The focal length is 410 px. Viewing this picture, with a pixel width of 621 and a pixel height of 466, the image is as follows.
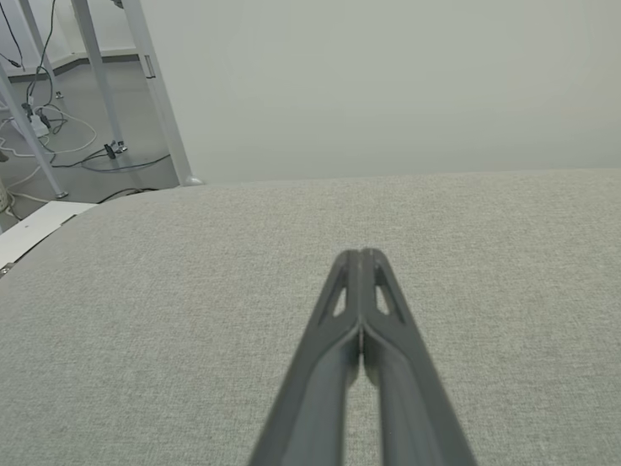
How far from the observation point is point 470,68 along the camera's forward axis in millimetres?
589

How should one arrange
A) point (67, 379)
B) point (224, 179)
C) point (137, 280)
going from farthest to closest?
1. point (224, 179)
2. point (137, 280)
3. point (67, 379)

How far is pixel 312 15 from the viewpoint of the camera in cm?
58.5

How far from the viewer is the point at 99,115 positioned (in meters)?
2.011

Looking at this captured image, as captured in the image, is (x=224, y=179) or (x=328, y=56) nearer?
(x=328, y=56)

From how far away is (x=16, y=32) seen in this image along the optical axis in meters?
2.291

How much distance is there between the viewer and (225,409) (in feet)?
0.787

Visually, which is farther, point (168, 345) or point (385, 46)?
point (385, 46)

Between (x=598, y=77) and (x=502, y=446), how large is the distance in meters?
0.597

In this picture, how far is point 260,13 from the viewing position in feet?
1.956

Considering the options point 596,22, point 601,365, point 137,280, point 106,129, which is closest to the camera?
point 601,365

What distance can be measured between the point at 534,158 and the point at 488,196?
1.113ft

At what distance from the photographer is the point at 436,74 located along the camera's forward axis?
60.4 centimetres

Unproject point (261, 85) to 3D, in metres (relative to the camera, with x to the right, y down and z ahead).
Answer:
(-0.076, -0.236, 0.660)

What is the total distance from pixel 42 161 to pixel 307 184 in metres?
1.205

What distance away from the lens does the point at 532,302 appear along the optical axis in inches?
10.52

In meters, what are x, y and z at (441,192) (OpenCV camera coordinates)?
(0.135, -0.042, 0.411)

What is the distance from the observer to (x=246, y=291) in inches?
12.47

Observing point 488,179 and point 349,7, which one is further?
point 349,7

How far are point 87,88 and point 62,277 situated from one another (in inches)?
97.33

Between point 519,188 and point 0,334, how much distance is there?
0.478m

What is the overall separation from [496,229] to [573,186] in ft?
0.432

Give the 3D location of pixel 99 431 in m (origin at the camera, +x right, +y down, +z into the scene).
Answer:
(-0.121, 0.115, 0.242)
